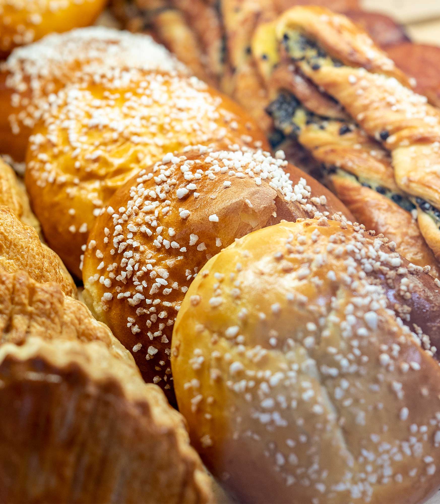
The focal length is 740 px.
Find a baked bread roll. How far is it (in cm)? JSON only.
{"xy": [183, 239], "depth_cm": 25.1}
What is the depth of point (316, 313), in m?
0.22
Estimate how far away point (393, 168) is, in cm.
29.1
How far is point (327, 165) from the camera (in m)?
0.31
